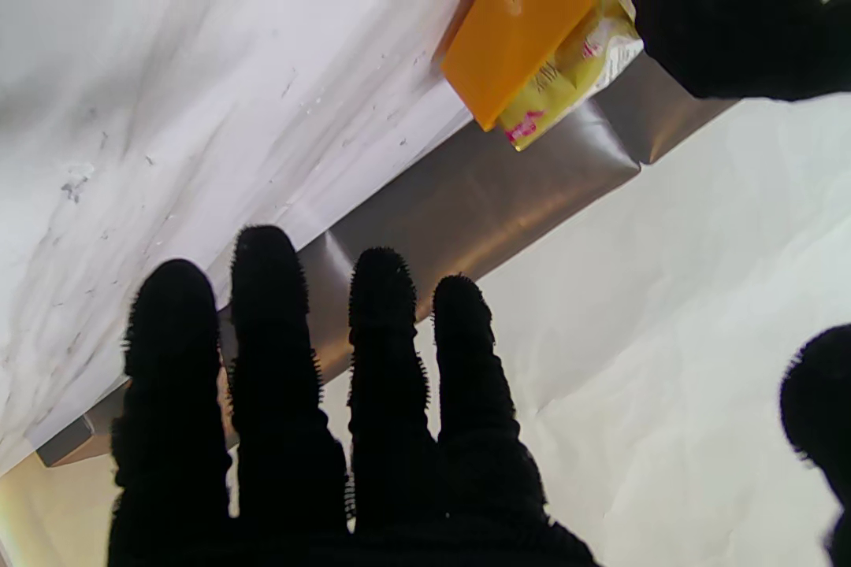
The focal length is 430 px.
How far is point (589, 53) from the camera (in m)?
0.252
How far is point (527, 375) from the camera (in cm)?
57.3
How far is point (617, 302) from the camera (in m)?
0.569
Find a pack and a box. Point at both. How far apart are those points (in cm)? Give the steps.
Pack: pixel (559, 86), depth ≈ 27.5 cm
Box: pixel (511, 48), depth ≈ 27.1 cm
Gap across the image ≈ 3.8 cm
Depth gap = 27.5 − 27.1 = 0.4 cm
Straight-line distance = √(gap across the image² + depth gap²) = √(3.8² + 0.4²) = 3.8 cm
